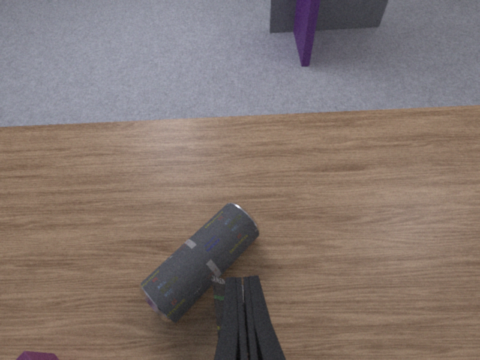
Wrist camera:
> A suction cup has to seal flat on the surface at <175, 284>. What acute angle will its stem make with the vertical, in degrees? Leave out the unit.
18
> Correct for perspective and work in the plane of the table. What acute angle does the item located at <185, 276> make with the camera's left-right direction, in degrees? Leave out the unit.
47
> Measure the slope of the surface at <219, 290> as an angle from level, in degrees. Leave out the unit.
64
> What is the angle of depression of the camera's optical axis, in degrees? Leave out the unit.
55
